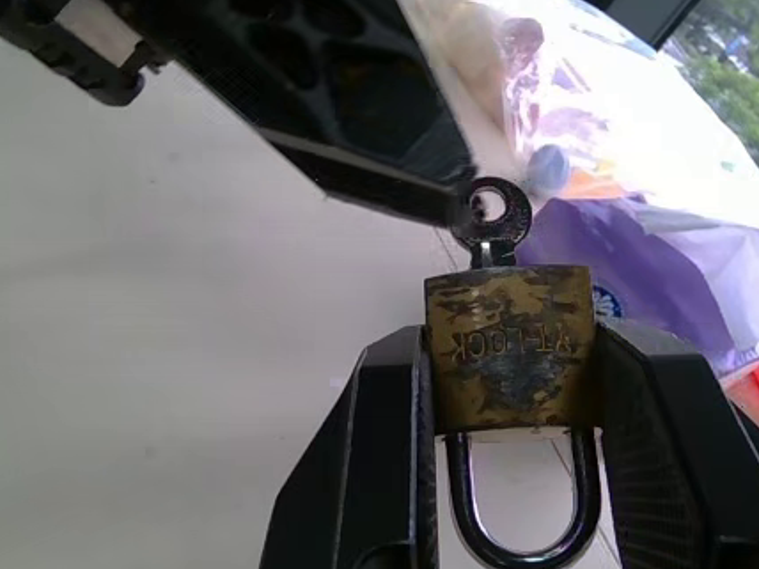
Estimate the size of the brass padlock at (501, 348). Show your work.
Actual size ≈ 2.2 cm
Endpoints: (431, 352), (591, 344)
Apparent size = √((591 - 431)² + (352 - 344)²) = 160 px
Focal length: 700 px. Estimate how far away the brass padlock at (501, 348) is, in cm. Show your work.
Distance from the camera = focal length · actual size / apparent size = 700 · 2.2 / 160 = 9.6 cm
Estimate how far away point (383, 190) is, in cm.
9.8
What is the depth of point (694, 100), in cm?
53.5
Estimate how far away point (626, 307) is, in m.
0.317
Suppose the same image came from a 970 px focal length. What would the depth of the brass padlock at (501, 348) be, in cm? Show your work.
Distance from the camera = focal length · actual size / apparent size = 970 · 2.2 / 160 = 13.3 cm
